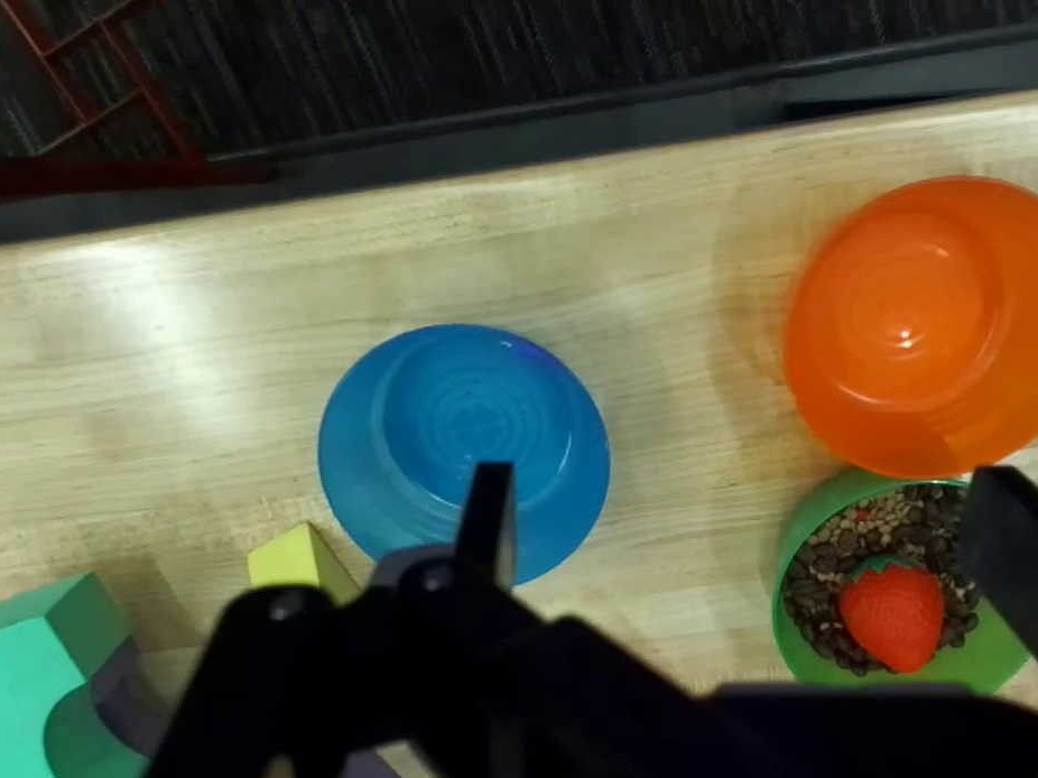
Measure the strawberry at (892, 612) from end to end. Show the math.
Physical span ≈ 4.4 cm
Endpoints: (865, 649), (925, 570)
Span in the image = √((925 − 865)² + (649 − 570)²) = 99 px
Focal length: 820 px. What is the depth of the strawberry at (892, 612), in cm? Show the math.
Depth = focal length × physical span / span in the image = 820 × 4.4 / 99 = 36.4 cm
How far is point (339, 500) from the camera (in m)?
0.35
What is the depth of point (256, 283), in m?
0.36
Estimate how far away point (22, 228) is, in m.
1.26
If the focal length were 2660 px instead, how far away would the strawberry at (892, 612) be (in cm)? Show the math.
Depth = focal length × physical span / span in the image = 2660 × 4.4 / 99 = 118.2 cm
